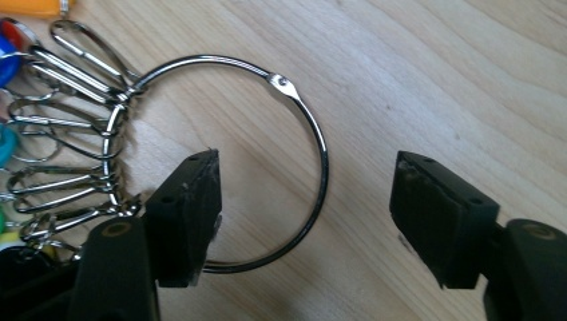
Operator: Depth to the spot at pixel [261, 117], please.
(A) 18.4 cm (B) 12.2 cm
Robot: (B) 12.2 cm
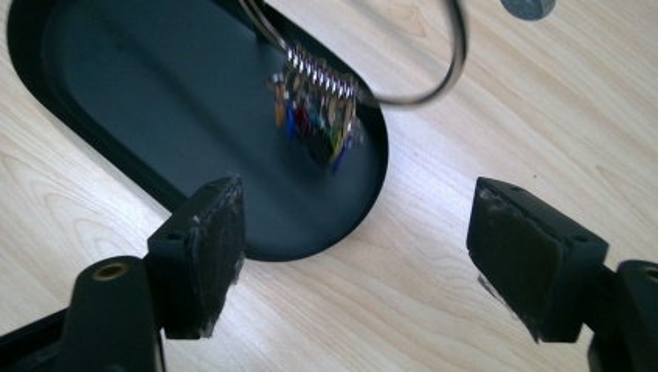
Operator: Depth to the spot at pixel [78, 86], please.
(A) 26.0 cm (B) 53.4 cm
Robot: (A) 26.0 cm
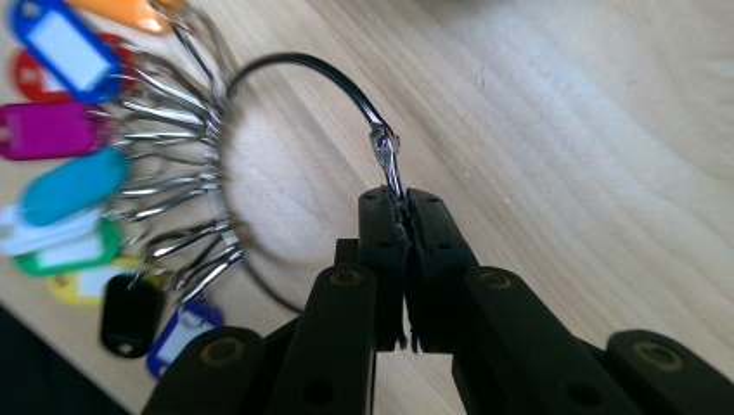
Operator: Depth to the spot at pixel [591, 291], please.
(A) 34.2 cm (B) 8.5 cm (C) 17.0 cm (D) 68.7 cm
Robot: (C) 17.0 cm
